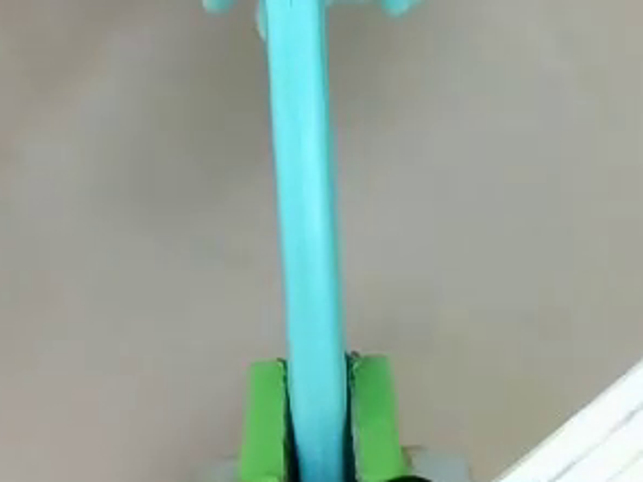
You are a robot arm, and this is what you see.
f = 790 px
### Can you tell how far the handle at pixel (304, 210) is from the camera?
About 0.127 m

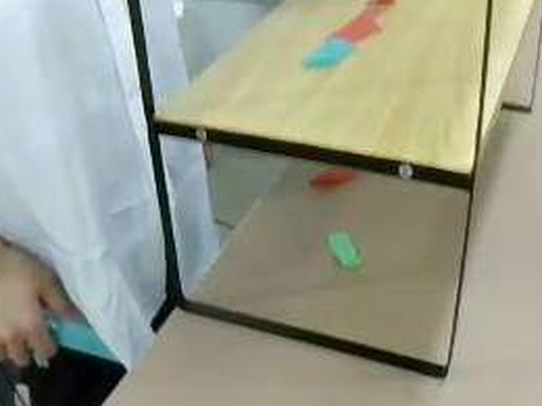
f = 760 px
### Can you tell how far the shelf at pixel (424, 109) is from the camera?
About 0.462 m

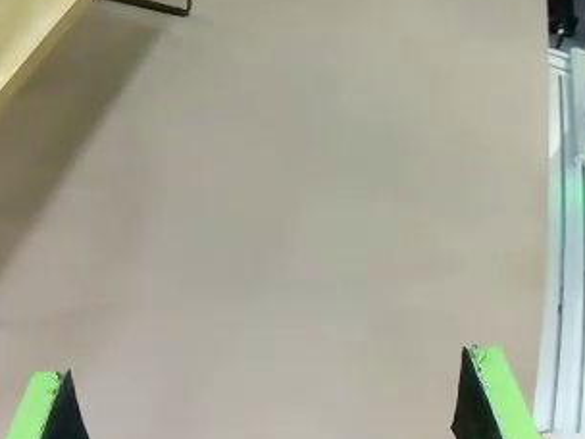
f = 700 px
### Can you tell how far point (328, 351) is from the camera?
About 0.498 m

